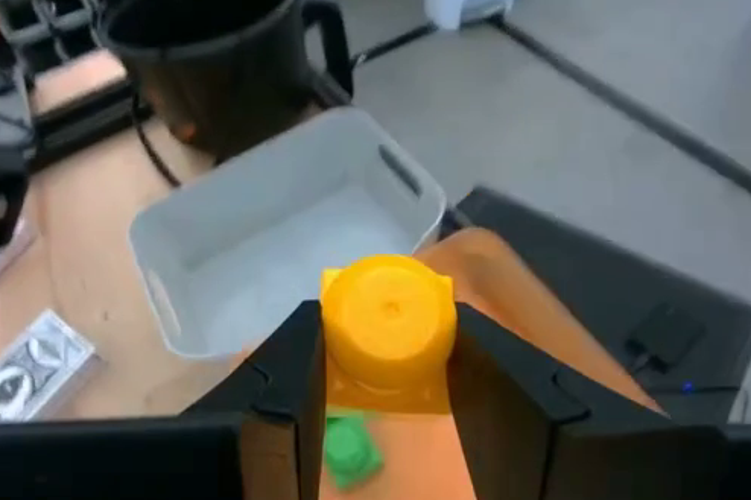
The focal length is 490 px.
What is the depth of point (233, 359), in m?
0.289
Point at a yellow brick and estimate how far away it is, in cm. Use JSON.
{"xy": [385, 322], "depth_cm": 9.0}
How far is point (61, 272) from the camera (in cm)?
43.2
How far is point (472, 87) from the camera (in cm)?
175.2
